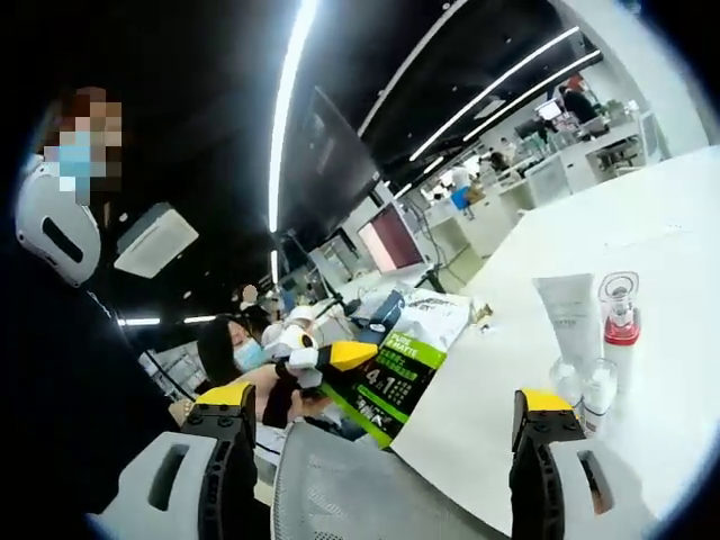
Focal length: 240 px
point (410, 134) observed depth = 4.26 metres
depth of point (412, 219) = 4.16 metres
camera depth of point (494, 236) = 2.64 metres
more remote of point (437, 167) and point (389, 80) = point (437, 167)
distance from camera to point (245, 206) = 3.25 metres
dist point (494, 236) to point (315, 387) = 2.93 metres
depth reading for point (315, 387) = 0.24 metres
